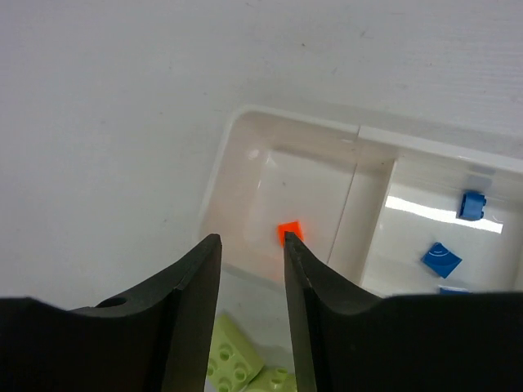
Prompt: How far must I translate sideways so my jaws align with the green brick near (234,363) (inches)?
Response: Left by 0.6 inches

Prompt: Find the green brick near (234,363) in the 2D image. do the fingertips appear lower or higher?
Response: Higher

